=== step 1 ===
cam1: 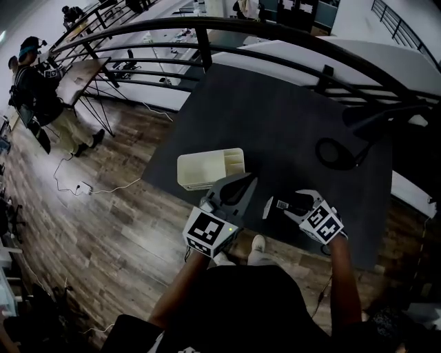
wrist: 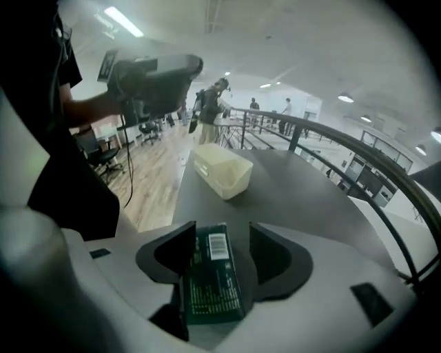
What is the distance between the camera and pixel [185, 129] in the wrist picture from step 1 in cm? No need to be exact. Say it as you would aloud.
Four hundred forty-three centimetres.
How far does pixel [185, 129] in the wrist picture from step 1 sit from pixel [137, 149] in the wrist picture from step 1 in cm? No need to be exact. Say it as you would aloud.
Two hundred thirty-nine centimetres.
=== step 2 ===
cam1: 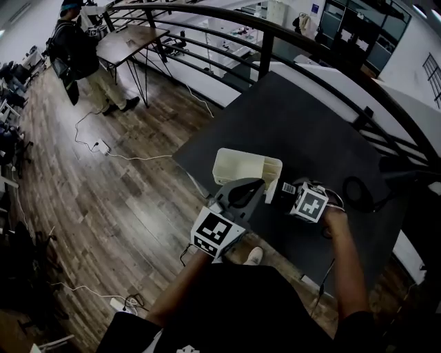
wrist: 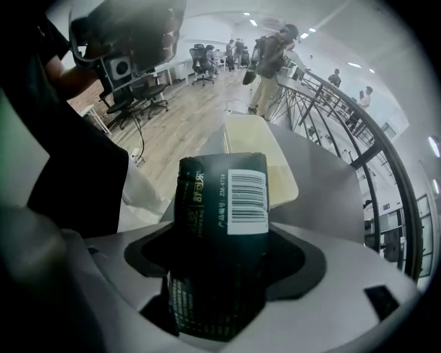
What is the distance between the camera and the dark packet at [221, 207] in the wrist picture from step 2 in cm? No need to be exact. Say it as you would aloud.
Nine centimetres.
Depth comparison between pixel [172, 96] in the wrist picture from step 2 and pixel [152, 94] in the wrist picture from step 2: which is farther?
Pixel [172, 96] in the wrist picture from step 2.
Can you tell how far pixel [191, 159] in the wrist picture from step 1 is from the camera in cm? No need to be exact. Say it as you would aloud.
Sixty-one centimetres.
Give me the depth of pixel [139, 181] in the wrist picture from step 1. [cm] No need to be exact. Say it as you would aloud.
One hundred fifty-five centimetres.
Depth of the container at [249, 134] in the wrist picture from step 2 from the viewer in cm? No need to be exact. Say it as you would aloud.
Twenty-seven centimetres.
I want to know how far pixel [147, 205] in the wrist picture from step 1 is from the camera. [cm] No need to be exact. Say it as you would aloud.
One hundred twenty centimetres.
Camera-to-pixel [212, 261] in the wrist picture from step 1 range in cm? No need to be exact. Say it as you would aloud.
Fifteen centimetres.
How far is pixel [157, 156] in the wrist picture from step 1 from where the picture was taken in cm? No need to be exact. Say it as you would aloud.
Two hundred twenty-nine centimetres.
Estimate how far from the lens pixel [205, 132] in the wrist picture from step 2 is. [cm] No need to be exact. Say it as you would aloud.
One hundred fifty-four centimetres.
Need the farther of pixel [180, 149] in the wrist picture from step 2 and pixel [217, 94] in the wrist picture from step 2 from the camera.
Pixel [217, 94] in the wrist picture from step 2.
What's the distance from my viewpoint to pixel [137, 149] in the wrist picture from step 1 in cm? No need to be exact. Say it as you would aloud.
Two hundred sixty-three centimetres.
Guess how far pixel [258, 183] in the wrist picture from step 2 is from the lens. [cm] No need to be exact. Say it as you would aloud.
Nine centimetres.
